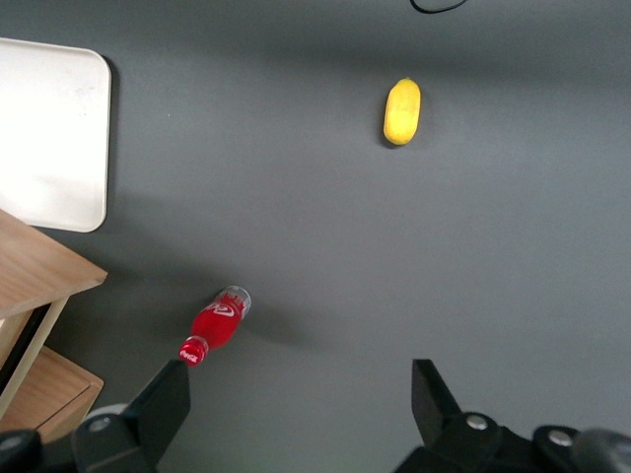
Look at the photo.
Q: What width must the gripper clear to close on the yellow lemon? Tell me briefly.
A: Maybe 5.0 centimetres.
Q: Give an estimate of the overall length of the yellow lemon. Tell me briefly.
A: Somewhere around 9.0 centimetres.
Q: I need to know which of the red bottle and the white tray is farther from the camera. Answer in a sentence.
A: The farther one is the white tray.
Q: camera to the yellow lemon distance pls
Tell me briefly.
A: 51.0 centimetres, roughly.
